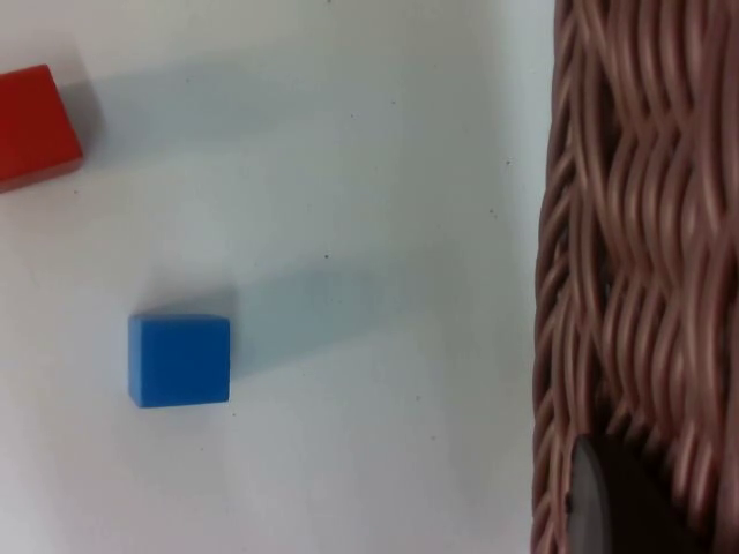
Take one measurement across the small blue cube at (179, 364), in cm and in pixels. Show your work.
Physical span ≈ 3.0 cm
Endpoints: (179, 314), (179, 405)
Span in the image = 405 - 314 = 91 px
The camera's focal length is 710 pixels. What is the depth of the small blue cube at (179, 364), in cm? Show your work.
Depth = focal length * physical span / span in the image = 710 * 3.0 / 91 = 23.4 cm
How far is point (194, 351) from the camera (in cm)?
23.4
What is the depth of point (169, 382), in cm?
23.0
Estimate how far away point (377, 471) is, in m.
0.293
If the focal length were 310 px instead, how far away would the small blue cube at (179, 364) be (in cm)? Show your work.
Depth = focal length * physical span / span in the image = 310 * 3.0 / 91 = 10.2 cm
